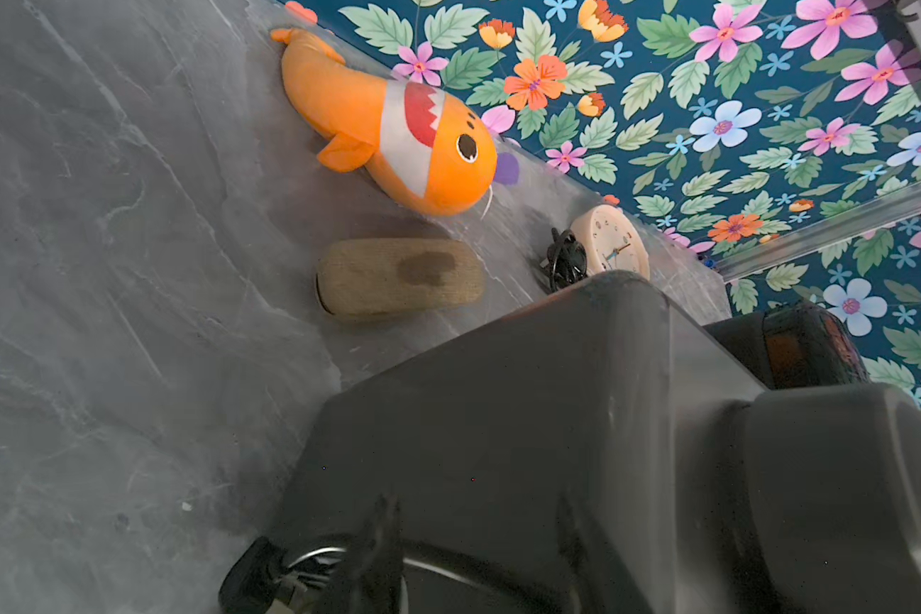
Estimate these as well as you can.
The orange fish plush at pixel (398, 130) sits 389mm from the camera.
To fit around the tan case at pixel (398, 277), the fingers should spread 60mm.
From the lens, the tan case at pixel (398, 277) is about 388mm away.
